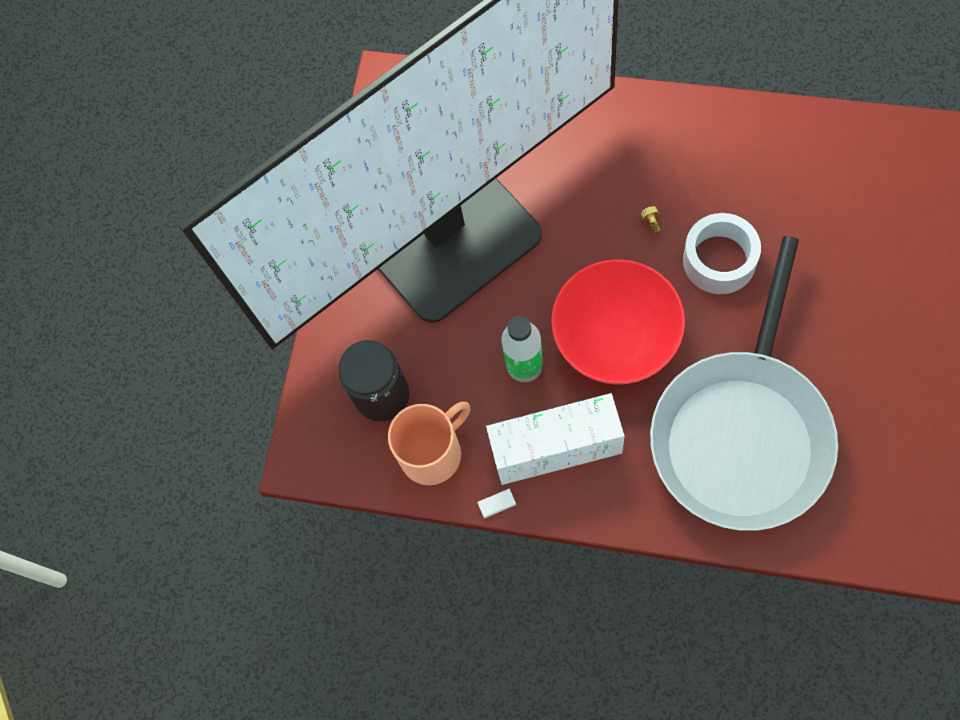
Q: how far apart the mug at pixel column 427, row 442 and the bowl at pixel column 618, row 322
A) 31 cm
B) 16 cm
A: A
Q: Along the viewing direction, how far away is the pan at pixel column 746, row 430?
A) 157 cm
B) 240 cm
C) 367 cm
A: A
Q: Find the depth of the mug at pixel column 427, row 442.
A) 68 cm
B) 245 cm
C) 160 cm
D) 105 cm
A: C
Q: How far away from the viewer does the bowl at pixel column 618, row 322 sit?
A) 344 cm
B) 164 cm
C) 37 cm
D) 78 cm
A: B
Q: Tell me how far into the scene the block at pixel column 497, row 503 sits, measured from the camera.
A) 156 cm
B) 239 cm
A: A
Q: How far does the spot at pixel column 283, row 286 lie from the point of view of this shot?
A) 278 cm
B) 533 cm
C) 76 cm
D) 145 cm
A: D
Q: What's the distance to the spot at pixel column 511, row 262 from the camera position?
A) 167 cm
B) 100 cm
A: A
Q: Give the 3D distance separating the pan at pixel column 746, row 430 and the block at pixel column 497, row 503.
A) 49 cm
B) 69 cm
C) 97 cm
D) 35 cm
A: D
